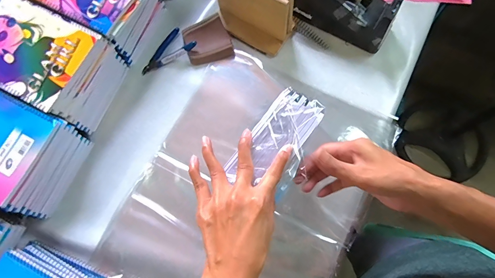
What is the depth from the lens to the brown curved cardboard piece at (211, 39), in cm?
59.8
